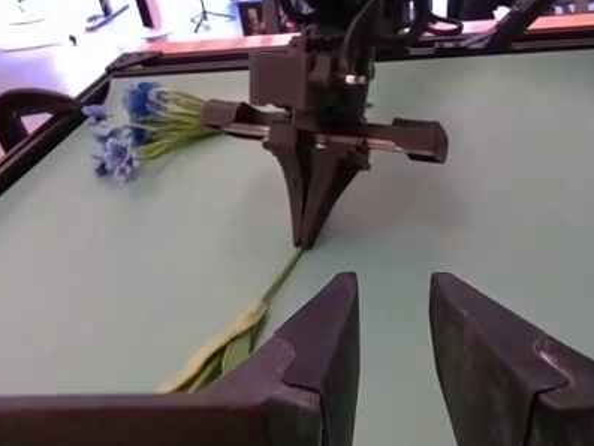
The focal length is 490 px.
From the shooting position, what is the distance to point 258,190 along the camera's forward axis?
430 mm

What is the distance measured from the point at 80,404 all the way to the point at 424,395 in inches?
9.73

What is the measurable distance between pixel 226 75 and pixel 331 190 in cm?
35.5

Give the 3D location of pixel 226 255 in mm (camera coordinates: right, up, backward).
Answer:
(-51, -24, -369)

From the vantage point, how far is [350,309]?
8.5 centimetres

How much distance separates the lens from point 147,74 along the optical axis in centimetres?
66.8

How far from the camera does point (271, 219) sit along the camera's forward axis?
0.396m

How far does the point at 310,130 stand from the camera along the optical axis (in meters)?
0.317

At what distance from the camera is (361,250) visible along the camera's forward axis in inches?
13.79

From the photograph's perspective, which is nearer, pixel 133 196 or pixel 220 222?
pixel 220 222

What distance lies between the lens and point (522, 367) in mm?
61

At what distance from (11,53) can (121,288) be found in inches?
161.32

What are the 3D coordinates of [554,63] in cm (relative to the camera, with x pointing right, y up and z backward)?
(31.2, 19.3, -55.1)

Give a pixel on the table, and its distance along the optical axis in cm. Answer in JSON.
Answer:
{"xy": [187, 268], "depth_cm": 36.3}

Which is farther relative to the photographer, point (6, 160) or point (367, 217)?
point (6, 160)

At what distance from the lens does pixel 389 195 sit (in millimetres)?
395

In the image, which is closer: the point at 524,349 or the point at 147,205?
the point at 524,349

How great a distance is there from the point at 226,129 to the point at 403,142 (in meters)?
0.139
